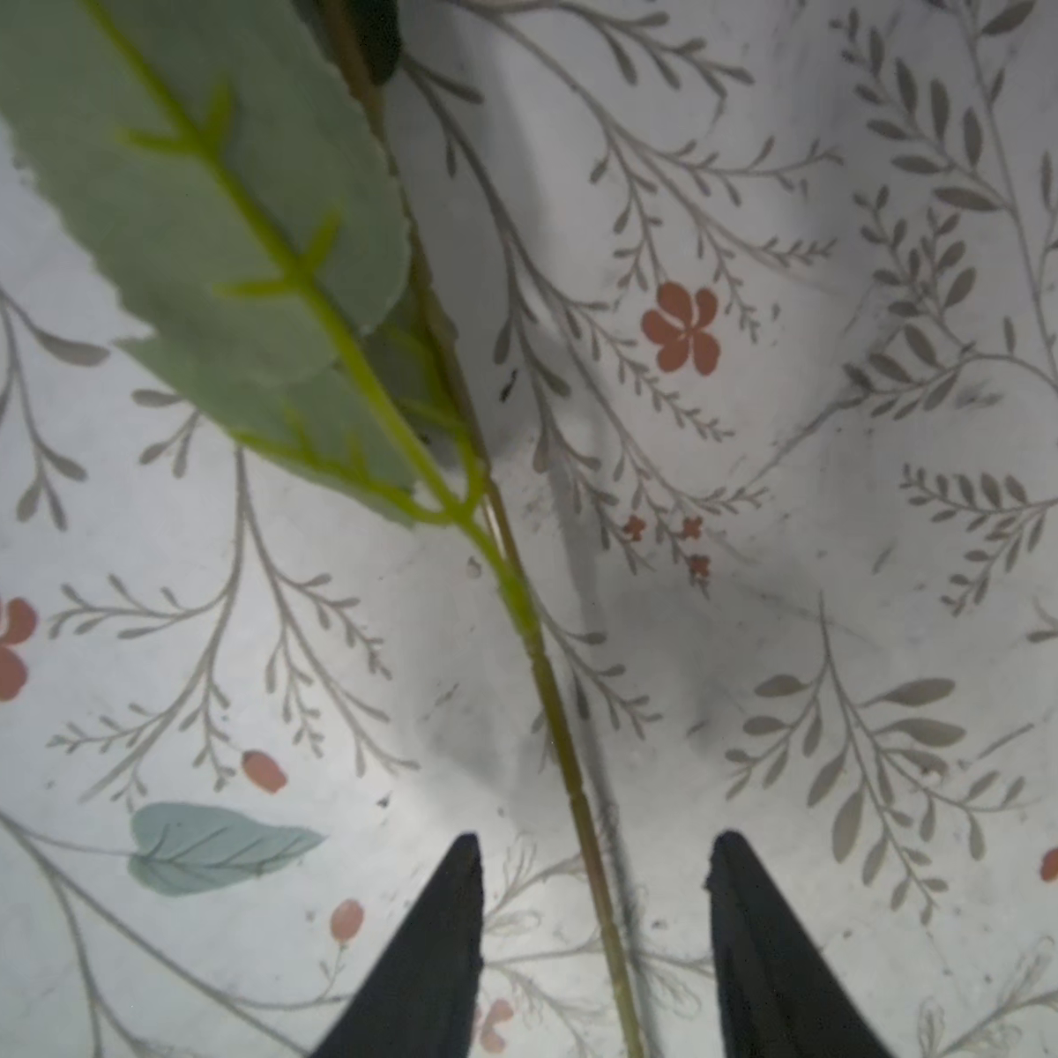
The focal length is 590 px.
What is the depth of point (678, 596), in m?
0.107
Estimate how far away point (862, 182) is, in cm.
10.1
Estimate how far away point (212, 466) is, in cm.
9.8
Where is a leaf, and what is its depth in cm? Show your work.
Position in the image: (203, 846)
Edges: (137, 847), (298, 857)
Size in the image = √((298 − 137)² + (857 − 847)²) = 161 px
Physical size ≈ 2.8 cm
Depth = focal length × physical size / size in the image = 590 × 2.8 / 161 = 10.3 cm
